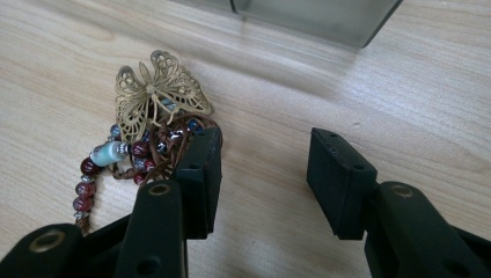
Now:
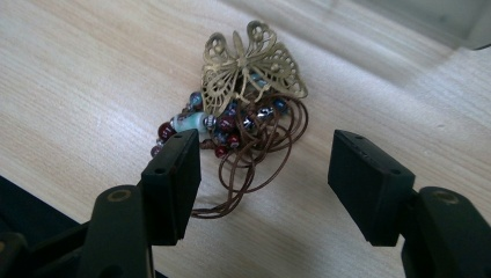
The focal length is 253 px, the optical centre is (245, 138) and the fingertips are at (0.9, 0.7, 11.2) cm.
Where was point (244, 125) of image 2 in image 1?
[156, 148]
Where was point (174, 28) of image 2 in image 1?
[97, 70]
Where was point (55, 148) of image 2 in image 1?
out of view
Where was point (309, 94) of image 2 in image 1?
[223, 111]
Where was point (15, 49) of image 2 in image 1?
out of view
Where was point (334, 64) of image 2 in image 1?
[244, 80]
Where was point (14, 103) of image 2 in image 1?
out of view
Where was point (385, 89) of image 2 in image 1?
[296, 97]
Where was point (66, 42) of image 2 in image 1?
[1, 96]
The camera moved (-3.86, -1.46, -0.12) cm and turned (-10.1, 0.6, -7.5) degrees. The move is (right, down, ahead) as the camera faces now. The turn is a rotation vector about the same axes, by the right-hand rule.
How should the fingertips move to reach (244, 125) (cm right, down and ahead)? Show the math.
Same point in image 1: (156, 148)
Lens distortion: small
Without the rotation = (156, 148) rotated by (10.1, -0.6, 7.5) degrees = (154, 91)
Disparity in x = 154 - 244 = -90 px
Pixels from centre = 154 - 245 = -91 px
Depth = (focal length * move right - pixels from centre * move ahead) / disparity = (253 * (-3.86) - (-91) * (-0.12)) / (-90) = (-976.58 - 10.92) / (-90) = -987.5 / (-90) = 11.0 cm
Right of the camera = (x - centre x) * depth / focal length = (244 - 245) * 11.0 / 253 = 0.0 cm
Down from the camera = (y - centre y) * depth / focal length = (125 - 138) * 11.0 / 253 = -0.6 cm
From the fingertips = (right, down, depth) - fingertips = (0.0, -0.6, 11.0) - (0.9, 0.7, 11.2) = (-0.9, -1.3, -0.2) cm
Is that point where the fingertips would close? maybe
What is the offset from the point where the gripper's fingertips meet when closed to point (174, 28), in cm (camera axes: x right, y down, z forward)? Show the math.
Same point in image 1: (97, 70)
Lens distortion: small
Without the rotation = (97, 70) rotated by (10.1, -0.6, 7.5) degrees = (96, -2)
Disparity in x = 96 - 174 = -78 px
Pixels from centre = 96 - 245 = -149 px
Depth = (focal length * move right - pixels from centre * move ahead) / disparity = (253 * (-3.86) - (-149) * (-0.12)) / (-78) = (-976.58 - 17.88) / (-78) = -994.46 / (-78) = 12.7 cm
Right of the camera = (x - centre x) * depth / focal length = (174 - 245) * 12.7 / 253 = -3.6 cm
Down from the camera = (y - centre y) * depth / focal length = (28 - 138) * 12.7 / 253 = -5.5 cm
From the fingertips = (right, down, depth) - fingertips = (-3.6, -5.5, 12.7) - (0.9, 0.7, 11.2) = (-4.5, -6.2, 1.5) cm
Is that point where the fingertips would close? no
